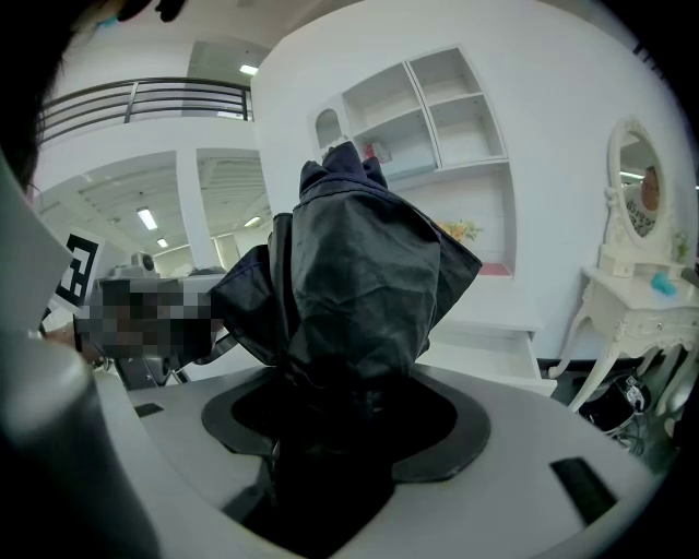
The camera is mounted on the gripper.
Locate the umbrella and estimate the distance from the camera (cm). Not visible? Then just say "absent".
column 350, row 274, 6.9 cm

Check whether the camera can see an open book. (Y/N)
N.

